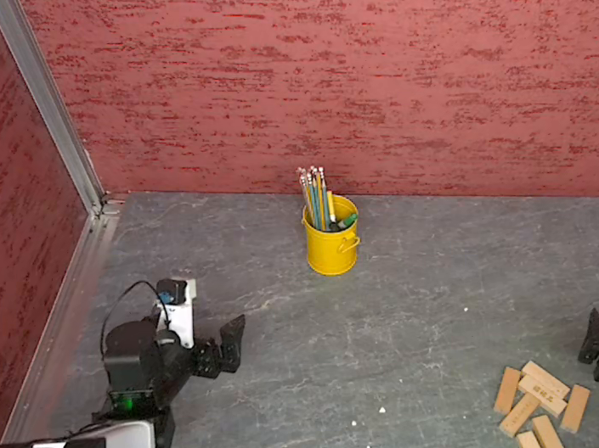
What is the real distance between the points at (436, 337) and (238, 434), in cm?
35.7
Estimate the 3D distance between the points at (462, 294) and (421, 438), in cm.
28.2
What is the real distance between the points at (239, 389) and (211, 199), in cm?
43.1
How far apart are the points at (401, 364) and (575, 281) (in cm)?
36.8
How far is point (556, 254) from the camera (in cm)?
116.1
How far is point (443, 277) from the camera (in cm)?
112.5
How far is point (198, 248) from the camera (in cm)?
115.6
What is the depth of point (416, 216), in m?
1.218
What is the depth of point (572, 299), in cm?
109.6
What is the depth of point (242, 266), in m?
1.132
